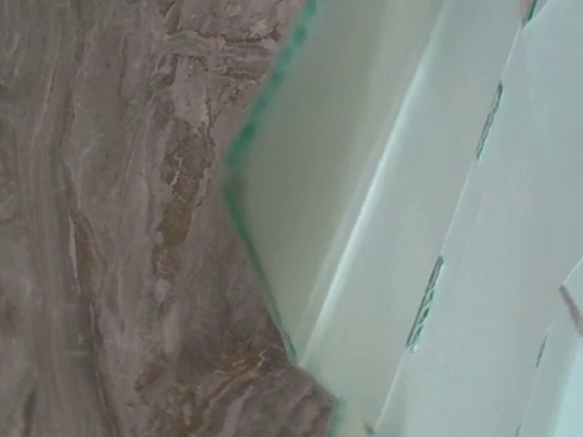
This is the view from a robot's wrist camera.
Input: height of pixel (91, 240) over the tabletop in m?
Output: 0.000 meters.
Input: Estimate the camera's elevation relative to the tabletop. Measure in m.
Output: 0.374 meters.
